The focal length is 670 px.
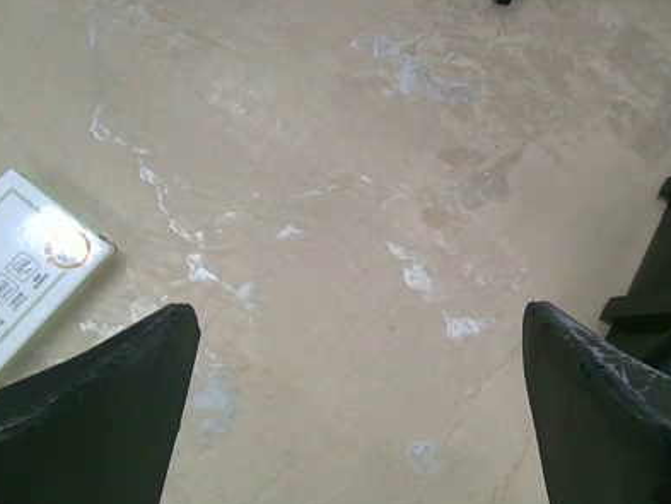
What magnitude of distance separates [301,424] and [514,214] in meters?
0.17

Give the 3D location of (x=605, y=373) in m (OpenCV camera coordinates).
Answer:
(0.040, 0.018, 0.097)

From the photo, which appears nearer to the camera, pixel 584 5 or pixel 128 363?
pixel 128 363

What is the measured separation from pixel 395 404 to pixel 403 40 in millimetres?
205

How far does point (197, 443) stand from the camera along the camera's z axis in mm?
329

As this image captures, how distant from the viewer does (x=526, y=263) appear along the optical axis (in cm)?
37.6

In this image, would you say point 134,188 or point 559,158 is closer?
point 134,188

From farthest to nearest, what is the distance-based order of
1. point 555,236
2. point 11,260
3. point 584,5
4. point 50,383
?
point 584,5
point 555,236
point 11,260
point 50,383

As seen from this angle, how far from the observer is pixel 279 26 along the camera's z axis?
365 millimetres

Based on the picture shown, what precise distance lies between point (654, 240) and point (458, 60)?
16.2 centimetres

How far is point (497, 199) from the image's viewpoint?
377mm

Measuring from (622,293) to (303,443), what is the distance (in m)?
0.20

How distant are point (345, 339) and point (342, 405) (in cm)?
3.3

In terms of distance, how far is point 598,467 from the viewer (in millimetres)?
95

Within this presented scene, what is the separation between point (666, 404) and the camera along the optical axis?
0.278 ft

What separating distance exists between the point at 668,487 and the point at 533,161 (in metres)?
0.33

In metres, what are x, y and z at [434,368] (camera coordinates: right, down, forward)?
(0.053, 0.062, 0.357)

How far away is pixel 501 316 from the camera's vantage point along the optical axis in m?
0.37

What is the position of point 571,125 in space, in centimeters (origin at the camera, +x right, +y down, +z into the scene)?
(14.5, -7.8, 39.5)

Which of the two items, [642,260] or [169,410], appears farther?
[642,260]

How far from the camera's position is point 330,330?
34.8cm

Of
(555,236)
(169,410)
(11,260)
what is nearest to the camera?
(169,410)

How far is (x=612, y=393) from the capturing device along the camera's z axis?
0.09 metres
